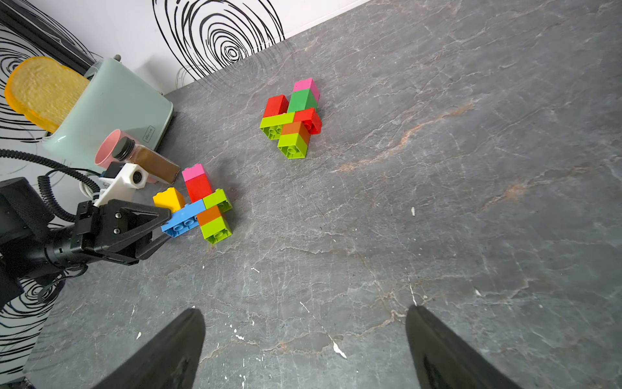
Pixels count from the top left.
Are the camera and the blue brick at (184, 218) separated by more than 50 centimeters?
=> no
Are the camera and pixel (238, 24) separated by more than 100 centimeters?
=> no
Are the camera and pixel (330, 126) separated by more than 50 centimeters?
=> no
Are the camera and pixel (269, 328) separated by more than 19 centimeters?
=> yes
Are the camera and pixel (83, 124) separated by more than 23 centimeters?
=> yes
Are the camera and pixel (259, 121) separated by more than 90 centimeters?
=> no
